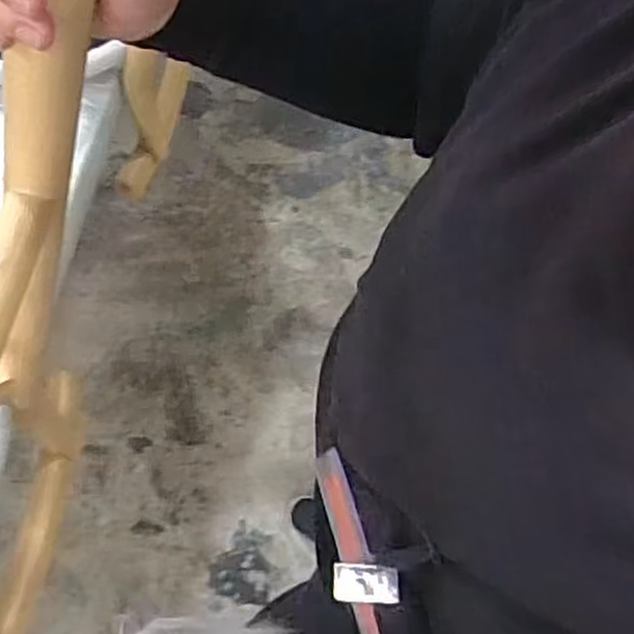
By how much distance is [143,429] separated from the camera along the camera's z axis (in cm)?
142.3

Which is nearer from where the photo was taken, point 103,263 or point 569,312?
point 569,312

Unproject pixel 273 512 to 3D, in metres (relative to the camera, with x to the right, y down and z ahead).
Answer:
(-0.089, 0.350, 1.405)

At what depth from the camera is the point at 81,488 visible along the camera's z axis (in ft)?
4.463

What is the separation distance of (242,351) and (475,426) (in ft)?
4.157

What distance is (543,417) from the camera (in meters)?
0.241

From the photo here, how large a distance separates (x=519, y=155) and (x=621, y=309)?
6.8 centimetres

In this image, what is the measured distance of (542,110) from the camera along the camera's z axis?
0.261 m

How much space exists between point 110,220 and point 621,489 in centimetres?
145.9

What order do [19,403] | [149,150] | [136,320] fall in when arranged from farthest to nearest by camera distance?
[136,320]
[149,150]
[19,403]

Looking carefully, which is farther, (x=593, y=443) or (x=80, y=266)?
(x=80, y=266)

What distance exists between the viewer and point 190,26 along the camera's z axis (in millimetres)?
345

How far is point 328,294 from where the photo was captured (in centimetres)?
158.0

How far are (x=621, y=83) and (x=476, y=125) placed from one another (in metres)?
0.070

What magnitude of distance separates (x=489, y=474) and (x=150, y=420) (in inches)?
48.95

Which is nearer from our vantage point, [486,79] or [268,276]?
[486,79]

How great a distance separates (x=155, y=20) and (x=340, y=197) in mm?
1369

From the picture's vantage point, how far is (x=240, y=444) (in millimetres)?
1442

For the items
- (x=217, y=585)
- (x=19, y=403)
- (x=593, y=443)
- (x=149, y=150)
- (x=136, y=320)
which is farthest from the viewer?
(x=136, y=320)

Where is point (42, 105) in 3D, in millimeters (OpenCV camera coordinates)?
(-135, -103, 330)

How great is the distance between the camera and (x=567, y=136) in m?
0.247

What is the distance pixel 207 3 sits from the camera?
338mm

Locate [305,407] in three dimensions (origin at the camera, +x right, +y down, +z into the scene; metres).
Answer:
(-0.030, 0.169, 1.470)
